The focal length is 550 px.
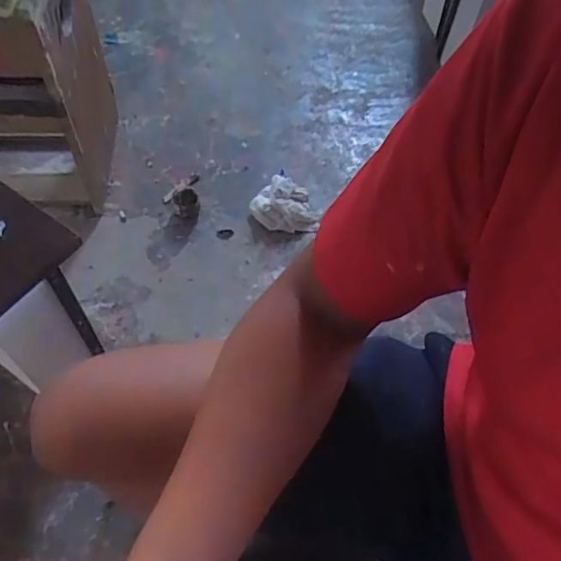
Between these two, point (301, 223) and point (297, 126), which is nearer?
point (301, 223)

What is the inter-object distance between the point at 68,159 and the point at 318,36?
0.86 meters

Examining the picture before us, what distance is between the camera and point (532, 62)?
238 mm

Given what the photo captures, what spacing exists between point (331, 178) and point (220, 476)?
0.93m

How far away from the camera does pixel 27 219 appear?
62.7 cm

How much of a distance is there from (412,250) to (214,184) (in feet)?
2.99

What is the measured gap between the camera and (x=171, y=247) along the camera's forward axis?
1108 millimetres

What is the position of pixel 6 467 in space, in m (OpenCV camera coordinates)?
(-0.424, 0.290, 0.850)

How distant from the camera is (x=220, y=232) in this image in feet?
3.72

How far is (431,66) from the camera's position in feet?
5.26

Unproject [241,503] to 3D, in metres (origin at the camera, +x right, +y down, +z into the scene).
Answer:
(-0.026, 0.151, 0.370)

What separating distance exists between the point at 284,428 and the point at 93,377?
17.7 cm

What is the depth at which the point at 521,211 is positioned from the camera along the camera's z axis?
0.852ft

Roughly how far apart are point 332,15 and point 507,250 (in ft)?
5.39

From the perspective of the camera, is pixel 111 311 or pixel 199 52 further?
pixel 199 52

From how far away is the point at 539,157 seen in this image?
0.24 meters

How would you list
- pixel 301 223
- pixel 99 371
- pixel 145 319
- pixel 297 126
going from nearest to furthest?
1. pixel 99 371
2. pixel 145 319
3. pixel 301 223
4. pixel 297 126

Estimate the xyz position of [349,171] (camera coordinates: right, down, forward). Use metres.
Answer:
(0.156, -0.248, 1.242)

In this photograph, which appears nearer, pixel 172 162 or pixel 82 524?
pixel 82 524

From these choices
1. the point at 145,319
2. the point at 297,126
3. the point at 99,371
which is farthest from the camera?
the point at 297,126

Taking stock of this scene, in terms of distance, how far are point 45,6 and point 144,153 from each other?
0.44 meters

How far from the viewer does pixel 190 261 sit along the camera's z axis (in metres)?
1.09

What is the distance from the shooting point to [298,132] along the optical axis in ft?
4.38
